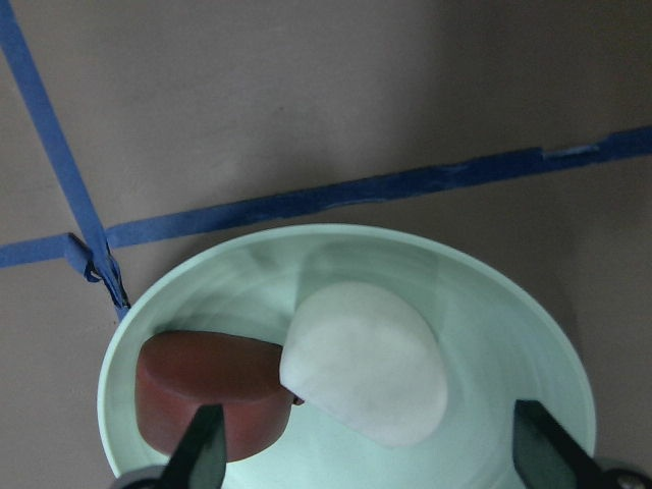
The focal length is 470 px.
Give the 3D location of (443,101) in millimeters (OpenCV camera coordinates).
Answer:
(39, -50, 162)

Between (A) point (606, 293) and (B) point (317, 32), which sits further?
(A) point (606, 293)

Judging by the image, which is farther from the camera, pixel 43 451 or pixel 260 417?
pixel 43 451

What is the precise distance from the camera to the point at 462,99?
161mm

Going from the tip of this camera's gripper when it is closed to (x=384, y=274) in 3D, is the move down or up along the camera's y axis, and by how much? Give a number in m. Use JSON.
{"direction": "up", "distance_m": 0.047}

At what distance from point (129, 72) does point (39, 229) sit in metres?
0.077

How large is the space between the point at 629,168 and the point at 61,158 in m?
0.208

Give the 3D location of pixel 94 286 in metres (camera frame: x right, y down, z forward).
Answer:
(-0.100, 0.017, 0.202)

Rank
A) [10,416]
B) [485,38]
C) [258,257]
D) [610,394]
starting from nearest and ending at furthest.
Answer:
1. [485,38]
2. [258,257]
3. [610,394]
4. [10,416]

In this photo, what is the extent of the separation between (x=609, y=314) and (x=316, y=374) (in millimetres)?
121

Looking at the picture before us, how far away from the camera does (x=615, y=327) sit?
18.9cm

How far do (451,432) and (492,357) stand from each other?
0.148 ft

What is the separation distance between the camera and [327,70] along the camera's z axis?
16.1cm

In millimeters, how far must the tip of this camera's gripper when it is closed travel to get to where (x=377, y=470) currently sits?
79

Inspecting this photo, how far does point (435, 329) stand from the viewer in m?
0.191

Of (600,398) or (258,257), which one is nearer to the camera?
(258,257)

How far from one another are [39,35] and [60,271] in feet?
0.304

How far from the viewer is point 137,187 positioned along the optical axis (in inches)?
7.19

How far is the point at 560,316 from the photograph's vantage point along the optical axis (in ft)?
0.621

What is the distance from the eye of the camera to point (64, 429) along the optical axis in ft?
0.773

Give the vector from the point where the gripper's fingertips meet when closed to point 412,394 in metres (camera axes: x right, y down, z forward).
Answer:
(0.015, -0.008, -0.002)

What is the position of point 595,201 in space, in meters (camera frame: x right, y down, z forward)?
(0.096, -0.016, 0.171)

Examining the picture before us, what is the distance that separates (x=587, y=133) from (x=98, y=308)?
0.672 feet

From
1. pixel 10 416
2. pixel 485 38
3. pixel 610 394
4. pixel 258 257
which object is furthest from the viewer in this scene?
pixel 10 416

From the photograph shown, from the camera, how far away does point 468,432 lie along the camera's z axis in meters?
0.208

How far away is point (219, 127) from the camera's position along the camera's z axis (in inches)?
6.75

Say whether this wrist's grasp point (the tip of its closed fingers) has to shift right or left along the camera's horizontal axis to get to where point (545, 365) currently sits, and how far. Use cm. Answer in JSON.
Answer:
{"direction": "right", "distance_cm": 6.9}
